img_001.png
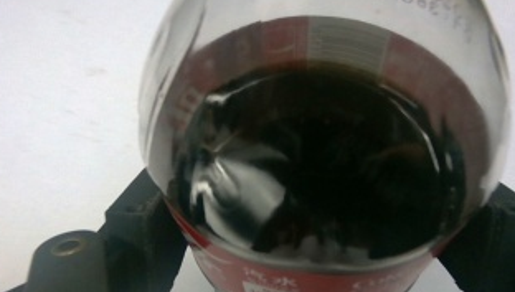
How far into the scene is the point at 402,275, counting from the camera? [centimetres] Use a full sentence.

The distance between the camera and the point at 402,275 comes out to 6.5 cm.

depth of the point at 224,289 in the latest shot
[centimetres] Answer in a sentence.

The estimated depth of the point at 224,289 in the latest shot from the camera is 7.7 cm.

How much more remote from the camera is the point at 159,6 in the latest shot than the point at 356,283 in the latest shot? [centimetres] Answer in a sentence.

The depth gap between the point at 356,283 in the latest shot and the farther point at 159,6 in the latest shot is 22.1 cm.

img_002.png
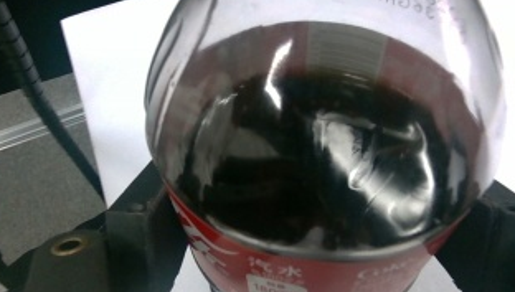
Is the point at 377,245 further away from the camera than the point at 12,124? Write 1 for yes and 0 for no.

0

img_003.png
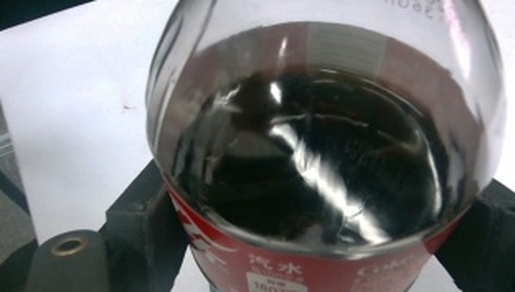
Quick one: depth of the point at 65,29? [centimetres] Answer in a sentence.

From the viewpoint of this photo, the point at 65,29 is 38.4 cm away.

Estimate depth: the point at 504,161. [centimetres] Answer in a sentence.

In camera coordinates, the point at 504,161 has a depth of 21.6 cm.

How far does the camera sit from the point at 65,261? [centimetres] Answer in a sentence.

The camera sees the point at 65,261 at a depth of 6.3 cm.

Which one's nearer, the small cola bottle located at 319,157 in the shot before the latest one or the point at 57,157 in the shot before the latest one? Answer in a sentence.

In the comparison between the small cola bottle located at 319,157 in the shot before the latest one and the point at 57,157 in the shot before the latest one, the closer to the camera is the small cola bottle located at 319,157 in the shot before the latest one.

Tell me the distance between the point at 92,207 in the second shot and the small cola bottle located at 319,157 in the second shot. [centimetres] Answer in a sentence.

The estimated distance from the small cola bottle located at 319,157 in the second shot to the point at 92,207 in the second shot is 133.9 cm.

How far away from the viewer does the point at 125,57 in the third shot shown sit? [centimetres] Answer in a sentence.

The point at 125,57 in the third shot shown has a depth from the camera of 33.9 cm.

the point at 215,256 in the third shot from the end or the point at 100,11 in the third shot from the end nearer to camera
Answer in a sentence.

Comparing how far the point at 215,256 in the third shot from the end and the point at 100,11 in the third shot from the end are from the camera, the nearer is the point at 215,256 in the third shot from the end.

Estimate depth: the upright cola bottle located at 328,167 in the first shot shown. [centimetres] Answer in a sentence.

From the lens, the upright cola bottle located at 328,167 in the first shot shown is about 6.2 cm away.

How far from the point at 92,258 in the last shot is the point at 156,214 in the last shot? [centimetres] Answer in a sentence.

The Euclidean distance from the point at 156,214 in the last shot to the point at 92,258 in the last shot measures 1.4 cm.

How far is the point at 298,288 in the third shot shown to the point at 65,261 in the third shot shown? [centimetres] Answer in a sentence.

A straight line from the point at 298,288 in the third shot shown to the point at 65,261 in the third shot shown would be 4.0 cm long.

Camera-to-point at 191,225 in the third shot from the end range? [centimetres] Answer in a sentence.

Seen from the camera, the point at 191,225 in the third shot from the end lies at a depth of 6.5 cm.

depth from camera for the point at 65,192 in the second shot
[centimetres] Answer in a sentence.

The estimated depth of the point at 65,192 in the second shot from the camera is 129.9 cm.

